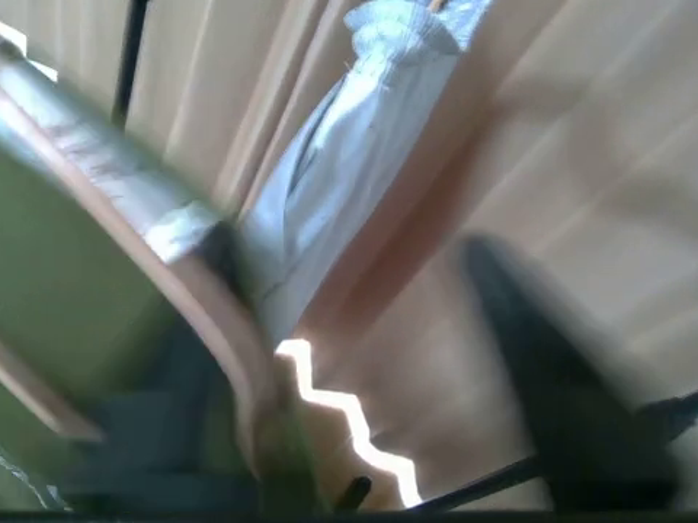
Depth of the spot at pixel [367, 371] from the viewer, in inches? Approximately 40.8 in
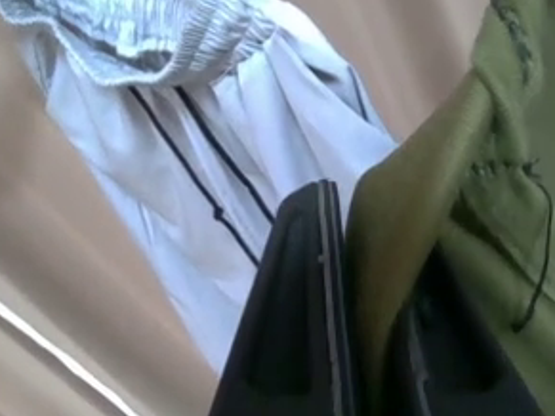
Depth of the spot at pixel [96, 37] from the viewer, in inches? Approximately 17.6 in
